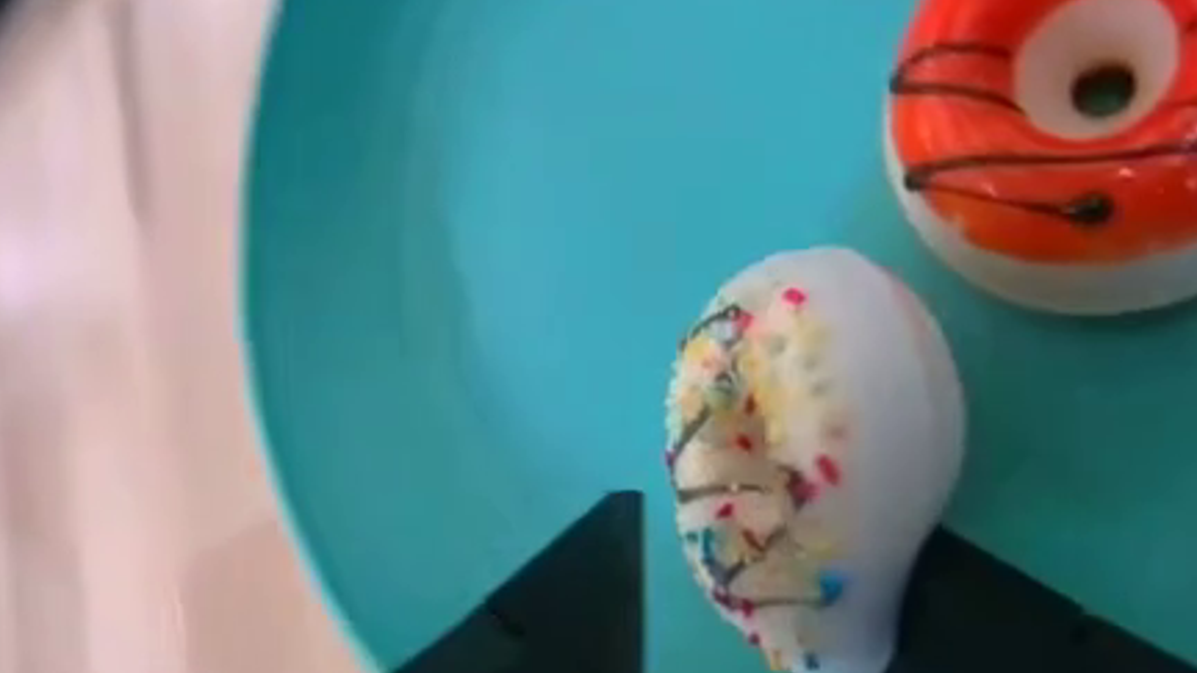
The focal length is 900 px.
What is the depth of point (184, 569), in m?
0.214
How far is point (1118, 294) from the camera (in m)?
0.100
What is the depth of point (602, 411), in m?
0.148
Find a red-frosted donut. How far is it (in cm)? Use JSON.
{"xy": [1120, 81], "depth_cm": 10.1}
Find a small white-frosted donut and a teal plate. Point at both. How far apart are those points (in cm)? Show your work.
Small white-frosted donut: pixel (804, 469), depth ≈ 8.6 cm
Teal plate: pixel (483, 292), depth ≈ 16.4 cm
Difference across the image ≈ 5.4 cm
Depth difference = 16.4 - 8.6 = 7.8 cm
Distance = sqrt(difference across the image^2 + depth difference^2) = sqrt(5.4^2 + 7.8^2) = 9.5 cm
